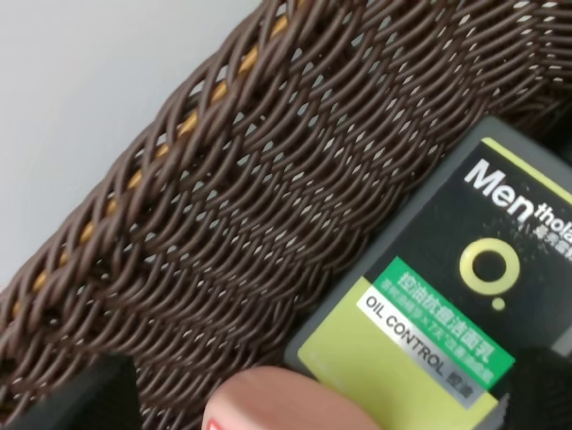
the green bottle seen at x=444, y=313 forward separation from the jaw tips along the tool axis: 4 cm
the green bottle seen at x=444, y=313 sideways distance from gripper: right 4 cm
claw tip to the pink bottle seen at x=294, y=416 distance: 3 cm
